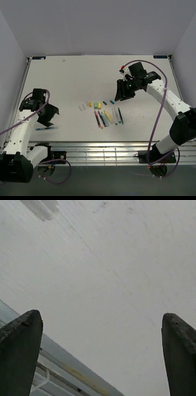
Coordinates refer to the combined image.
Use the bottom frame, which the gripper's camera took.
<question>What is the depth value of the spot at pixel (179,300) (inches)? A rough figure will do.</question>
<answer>~13 inches</answer>
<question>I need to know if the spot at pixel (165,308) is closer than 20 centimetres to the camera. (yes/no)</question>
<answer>no</answer>
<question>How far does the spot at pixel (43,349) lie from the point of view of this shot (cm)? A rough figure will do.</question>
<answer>~34 centimetres</answer>
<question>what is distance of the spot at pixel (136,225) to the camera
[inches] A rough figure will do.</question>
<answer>~10 inches</answer>
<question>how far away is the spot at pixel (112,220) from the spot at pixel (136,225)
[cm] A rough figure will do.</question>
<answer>~2 centimetres</answer>
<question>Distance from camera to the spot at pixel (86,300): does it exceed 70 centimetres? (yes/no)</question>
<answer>no</answer>
